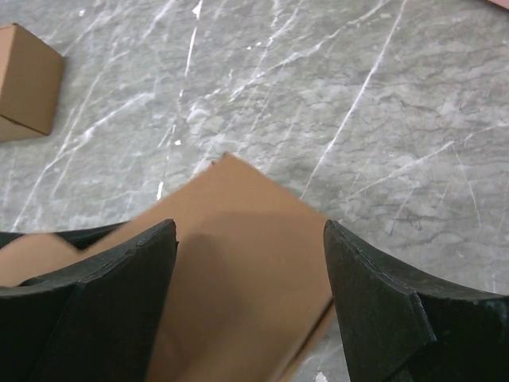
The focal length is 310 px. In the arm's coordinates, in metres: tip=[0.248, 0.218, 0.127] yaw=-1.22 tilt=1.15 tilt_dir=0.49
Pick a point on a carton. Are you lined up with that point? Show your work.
Carton: at (248, 306)
Spot straight below the gripper: (262, 232)
Gap right in the picture ≈ -0.003 m
Gap up in the picture ≈ -0.036 m
Picture right, in the arm's axes = (cos(yaw), sin(yaw)) = (cos(-1.22), sin(-1.22)) = (0.344, -0.939)
Picture up, in the arm's axes = (-sin(yaw), cos(yaw)) = (0.939, 0.344)
Move = gap right × picture right + gap up × picture up = -0.003 × (0.344, -0.939) + (-0.036) × (0.939, 0.344) = (-0.035, -0.010) m
New position = tip + move = (0.248, 0.218) + (-0.035, -0.010) = (0.213, 0.208) m
Length of the move = √((-0.035)² + (-0.010)²) = 0.036 m
Lined up (within 0.02 m)? 0.036 ≥ 0.02, so no
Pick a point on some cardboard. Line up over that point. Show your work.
Cardboard: at (30, 65)
Spot straight below the gripper: (262, 232)
Gap right in the picture ≈ -0.296 m
Gap up in the picture ≈ 0.206 m
Picture right, in the arm's axes = (cos(yaw), sin(yaw)) = (cos(-1.22), sin(-1.22)) = (0.344, -0.939)
Picture up, in the arm's axes = (-sin(yaw), cos(yaw)) = (0.939, 0.344)
Move = gap right × picture right + gap up × picture up = -0.296 × (0.344, -0.939) + 0.206 × (0.939, 0.344) = (0.092, 0.349) m
New position = tip + move = (0.248, 0.218) + (0.092, 0.349) = (0.340, 0.567) m
Length of the move = √(0.092² + 0.349²) = 0.361 m
Lined up to begin with (within 0.02 m)? 0.361 ≥ 0.02, so no
